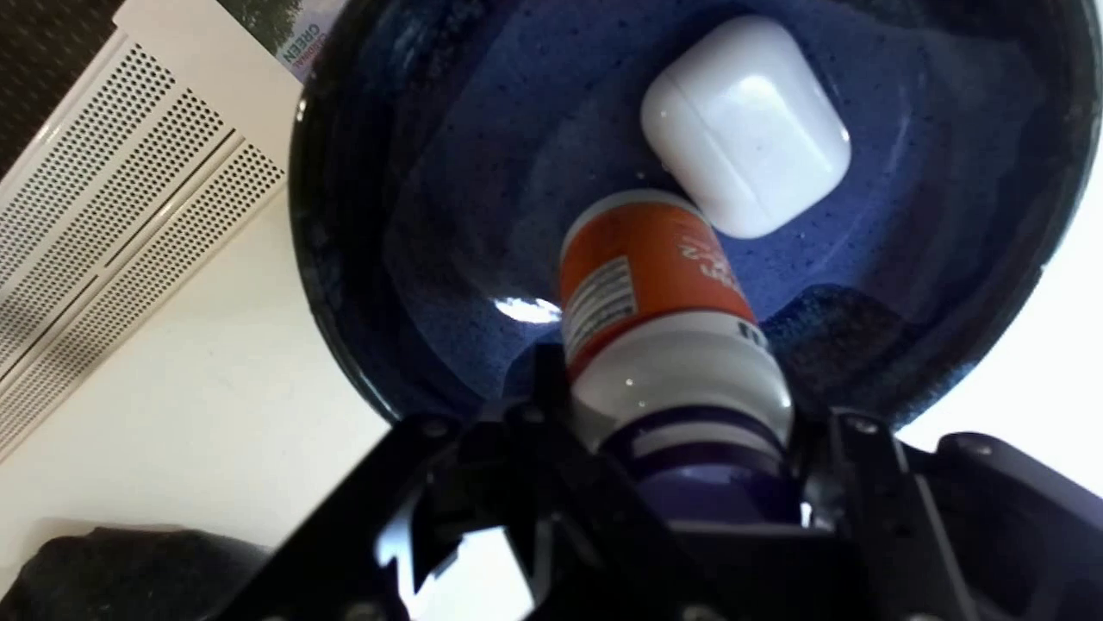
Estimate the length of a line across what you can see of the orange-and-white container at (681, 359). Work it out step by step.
Physical size: about 4.8 cm
Opposite edges: (566, 366), (769, 351)
Apparent size = sqrt((769 - 566)^2 + (366 - 351)^2) = 204 px
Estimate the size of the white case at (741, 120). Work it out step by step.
Physical size: about 5.9 cm
Opposite edges: (691, 47), (803, 211)
Apparent size = sqrt((803 - 691)^2 + (211 - 47)^2) = 199 px
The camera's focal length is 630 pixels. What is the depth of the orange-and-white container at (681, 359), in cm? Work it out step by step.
Distance = focal length * physical size / apparent size = 630 * 4.8 / 204 = 14.8 cm
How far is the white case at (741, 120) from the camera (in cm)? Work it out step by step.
Distance = focal length * physical size / apparent size = 630 * 5.9 / 199 = 18.7 cm
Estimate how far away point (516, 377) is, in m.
0.212
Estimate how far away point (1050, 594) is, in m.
0.102
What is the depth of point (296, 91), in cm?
35.7
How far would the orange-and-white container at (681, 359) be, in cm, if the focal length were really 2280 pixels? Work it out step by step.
Distance = focal length * physical size / apparent size = 2280 * 4.8 / 204 = 53.6 cm
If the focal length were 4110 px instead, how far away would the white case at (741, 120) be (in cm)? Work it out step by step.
Distance = focal length * physical size / apparent size = 4110 * 5.9 / 199 = 121.9 cm
